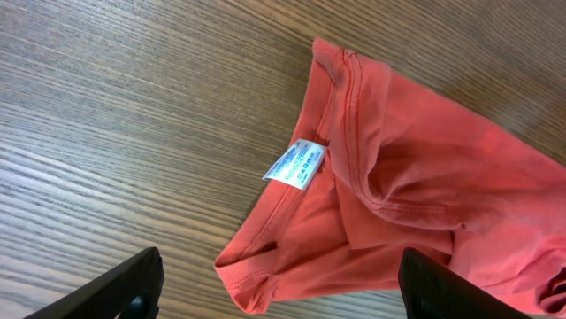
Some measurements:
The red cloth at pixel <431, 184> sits fifteen centimetres from the gripper's fingertips.
